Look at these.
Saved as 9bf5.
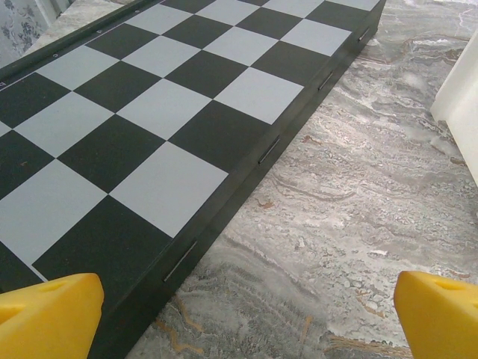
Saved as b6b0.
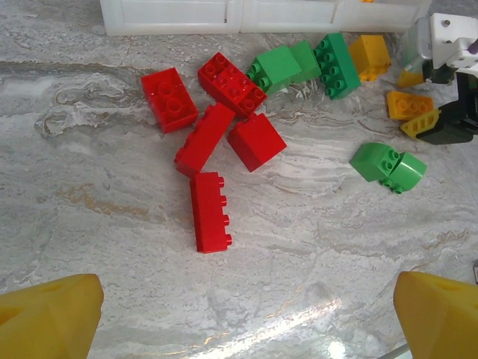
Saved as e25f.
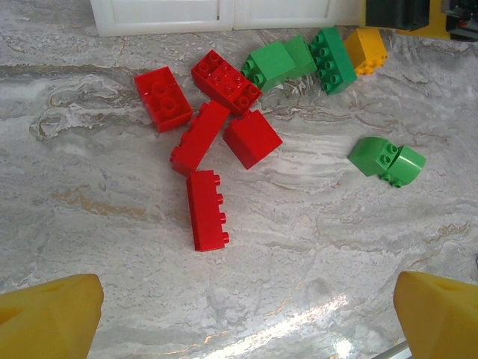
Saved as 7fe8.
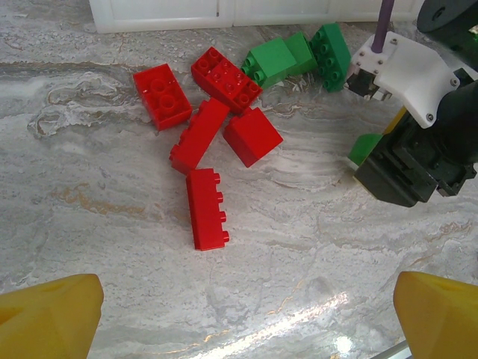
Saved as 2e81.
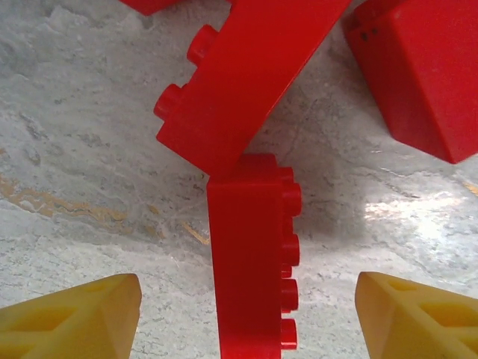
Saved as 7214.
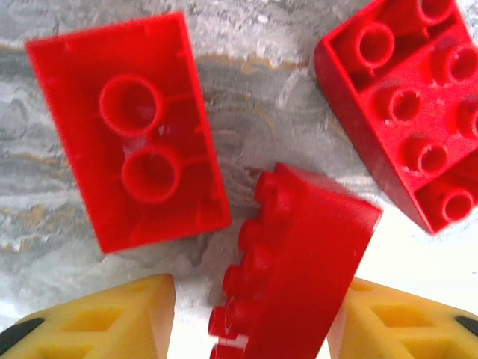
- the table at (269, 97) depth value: 0.087 m
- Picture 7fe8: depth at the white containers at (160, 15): 0.251 m
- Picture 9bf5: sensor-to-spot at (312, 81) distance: 0.183 m
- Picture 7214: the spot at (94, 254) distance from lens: 0.094 m
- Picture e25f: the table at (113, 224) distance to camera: 0.238 m
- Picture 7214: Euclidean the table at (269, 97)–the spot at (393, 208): 0.058 m
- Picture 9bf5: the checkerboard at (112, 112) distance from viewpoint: 0.168 m
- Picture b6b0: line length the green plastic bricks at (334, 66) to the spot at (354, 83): 0.029 m
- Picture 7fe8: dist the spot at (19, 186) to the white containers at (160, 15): 0.181 m
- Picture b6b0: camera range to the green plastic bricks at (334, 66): 0.312 m
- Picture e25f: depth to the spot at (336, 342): 0.272 m
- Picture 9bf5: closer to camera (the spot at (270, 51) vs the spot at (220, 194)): The spot at (220, 194)
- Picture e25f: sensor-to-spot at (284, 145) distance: 0.300 m
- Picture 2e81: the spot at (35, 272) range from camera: 0.122 m
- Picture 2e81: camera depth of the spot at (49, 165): 0.107 m
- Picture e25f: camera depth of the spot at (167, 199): 0.255 m
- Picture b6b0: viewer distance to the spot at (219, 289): 0.252 m
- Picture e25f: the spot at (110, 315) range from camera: 0.224 m
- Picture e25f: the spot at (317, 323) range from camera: 0.270 m
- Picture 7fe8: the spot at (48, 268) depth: 0.217 m
